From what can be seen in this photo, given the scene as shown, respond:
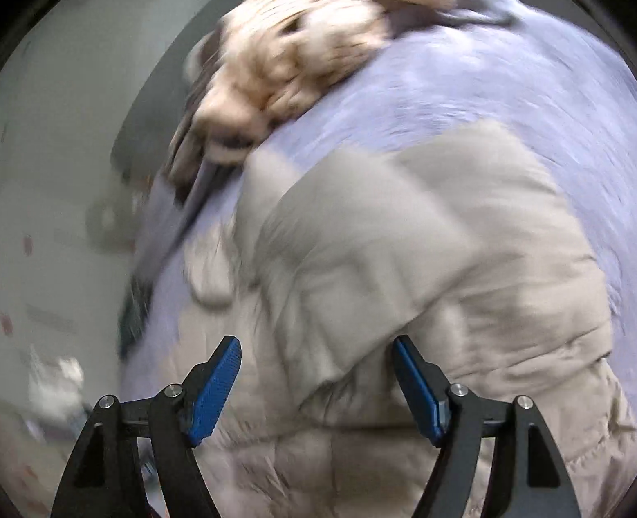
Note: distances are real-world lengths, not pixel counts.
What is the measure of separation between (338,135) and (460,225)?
0.208 metres

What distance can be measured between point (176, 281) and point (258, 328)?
0.426 m

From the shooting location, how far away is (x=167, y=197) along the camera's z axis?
864 millimetres

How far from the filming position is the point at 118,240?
5.594 feet

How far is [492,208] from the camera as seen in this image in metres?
0.112

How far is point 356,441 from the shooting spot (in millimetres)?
124

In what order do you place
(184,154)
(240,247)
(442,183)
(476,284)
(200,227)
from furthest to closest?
(200,227)
(184,154)
(240,247)
(442,183)
(476,284)

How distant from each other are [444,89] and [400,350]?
244mm

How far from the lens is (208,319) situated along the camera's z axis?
0.956ft

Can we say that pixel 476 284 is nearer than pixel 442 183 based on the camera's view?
Yes

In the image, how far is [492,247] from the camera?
0.106 metres

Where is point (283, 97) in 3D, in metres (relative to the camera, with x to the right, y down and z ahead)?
(-0.059, -0.280, 0.371)

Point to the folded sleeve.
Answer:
[403,249]

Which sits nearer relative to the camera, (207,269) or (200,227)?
(207,269)

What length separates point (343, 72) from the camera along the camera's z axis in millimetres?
325

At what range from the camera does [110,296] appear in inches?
56.48

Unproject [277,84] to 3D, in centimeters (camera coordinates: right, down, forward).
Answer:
(-6.9, -29.9, 35.1)

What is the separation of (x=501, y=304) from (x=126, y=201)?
2204mm
